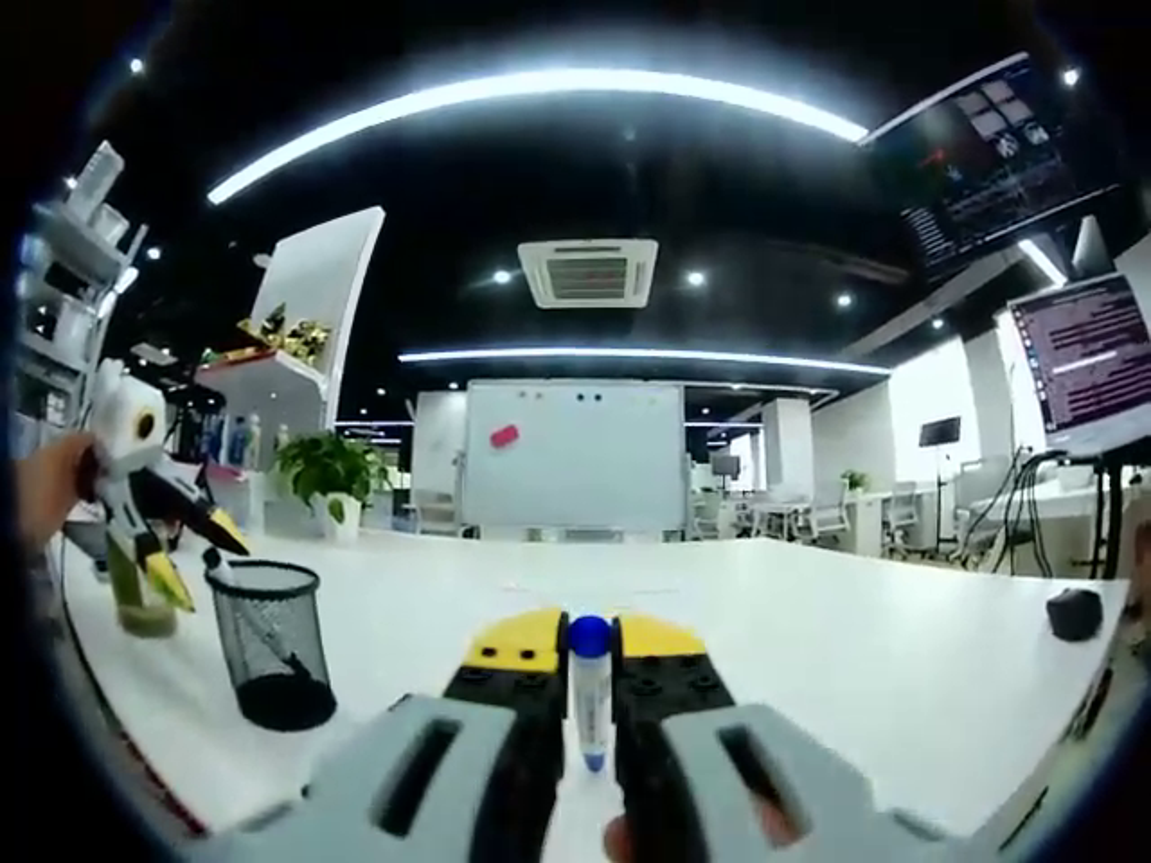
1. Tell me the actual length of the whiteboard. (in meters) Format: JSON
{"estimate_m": 0.895}
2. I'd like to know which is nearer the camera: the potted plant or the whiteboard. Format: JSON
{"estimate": "potted plant"}
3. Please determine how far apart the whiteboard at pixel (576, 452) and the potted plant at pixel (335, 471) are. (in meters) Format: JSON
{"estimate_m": 0.895}
